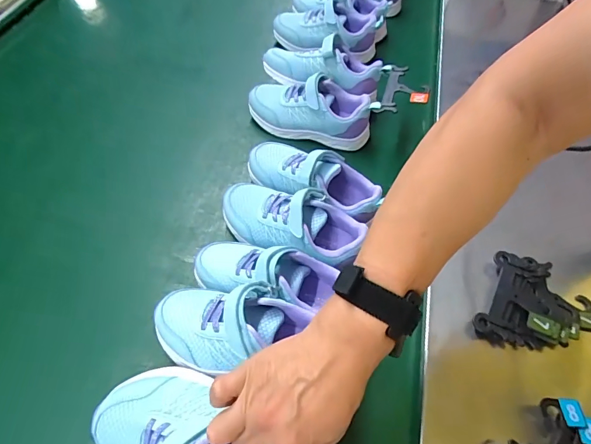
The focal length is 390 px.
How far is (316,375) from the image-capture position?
261 millimetres

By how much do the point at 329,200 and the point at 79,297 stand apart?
0.328 m

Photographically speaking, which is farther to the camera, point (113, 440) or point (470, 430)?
point (470, 430)

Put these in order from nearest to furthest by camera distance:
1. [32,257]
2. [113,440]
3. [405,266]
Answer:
[405,266], [113,440], [32,257]

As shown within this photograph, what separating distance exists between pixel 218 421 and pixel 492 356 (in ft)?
1.098

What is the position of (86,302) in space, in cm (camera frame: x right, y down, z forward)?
(-25.8, 9.9, 47.9)

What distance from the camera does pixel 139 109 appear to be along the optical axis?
63.3 centimetres

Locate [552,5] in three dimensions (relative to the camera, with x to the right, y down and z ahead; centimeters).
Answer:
(54.1, -45.5, 81.7)

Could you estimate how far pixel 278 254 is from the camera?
37.7 cm

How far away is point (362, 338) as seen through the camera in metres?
0.259

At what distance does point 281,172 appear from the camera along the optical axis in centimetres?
48.7

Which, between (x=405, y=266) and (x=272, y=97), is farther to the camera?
(x=272, y=97)

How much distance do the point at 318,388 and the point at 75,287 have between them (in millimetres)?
360

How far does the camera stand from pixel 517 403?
424 millimetres

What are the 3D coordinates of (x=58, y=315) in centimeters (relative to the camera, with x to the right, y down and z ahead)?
(-28.6, 11.3, 46.9)

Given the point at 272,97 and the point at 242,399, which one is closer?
the point at 242,399

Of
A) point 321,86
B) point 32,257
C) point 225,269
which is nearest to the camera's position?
point 225,269

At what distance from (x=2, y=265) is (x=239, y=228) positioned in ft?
0.914

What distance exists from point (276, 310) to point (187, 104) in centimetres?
41.0

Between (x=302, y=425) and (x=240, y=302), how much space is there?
0.373 ft

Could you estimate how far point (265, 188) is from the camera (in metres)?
0.479

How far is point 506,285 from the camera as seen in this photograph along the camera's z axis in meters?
0.424

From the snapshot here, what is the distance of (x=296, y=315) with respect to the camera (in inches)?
14.41
